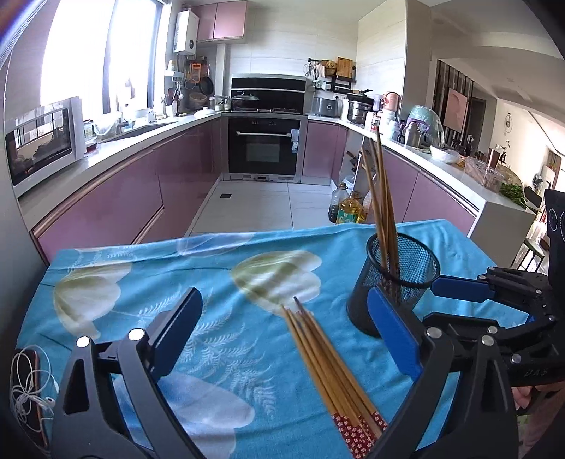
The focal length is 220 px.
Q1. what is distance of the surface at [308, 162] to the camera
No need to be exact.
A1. The distance from the camera to the surface at [308, 162] is 2360 millimeters.

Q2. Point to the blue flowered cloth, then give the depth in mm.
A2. [219, 282], 278 millimeters

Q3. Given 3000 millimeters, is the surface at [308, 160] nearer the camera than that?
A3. Yes

